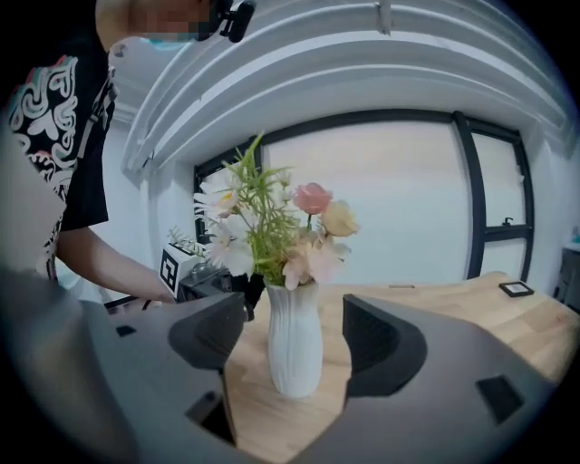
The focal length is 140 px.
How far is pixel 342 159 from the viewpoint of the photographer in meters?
0.873

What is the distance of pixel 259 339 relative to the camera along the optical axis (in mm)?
313

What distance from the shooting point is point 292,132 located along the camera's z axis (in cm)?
95.9

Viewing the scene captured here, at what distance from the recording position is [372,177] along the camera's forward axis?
80.7 centimetres

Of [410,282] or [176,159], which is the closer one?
[410,282]

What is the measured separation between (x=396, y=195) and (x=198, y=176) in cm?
195.6

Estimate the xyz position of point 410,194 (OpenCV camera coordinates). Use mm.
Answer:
(795, -232, 718)

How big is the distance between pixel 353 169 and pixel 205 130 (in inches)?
50.46

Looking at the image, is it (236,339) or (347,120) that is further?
(347,120)

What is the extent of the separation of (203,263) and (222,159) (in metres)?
1.396

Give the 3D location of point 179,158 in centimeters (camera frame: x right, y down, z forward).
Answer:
(-120.4, -77.2, 113.5)

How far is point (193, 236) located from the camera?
55.86 inches

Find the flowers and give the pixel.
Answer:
(273, 230)

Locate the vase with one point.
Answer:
(294, 340)

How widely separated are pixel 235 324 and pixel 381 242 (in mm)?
991

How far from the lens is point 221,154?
122.6 cm

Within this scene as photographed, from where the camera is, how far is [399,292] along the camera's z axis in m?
0.442

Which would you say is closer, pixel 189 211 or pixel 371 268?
pixel 371 268

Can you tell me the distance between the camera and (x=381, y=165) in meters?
0.774
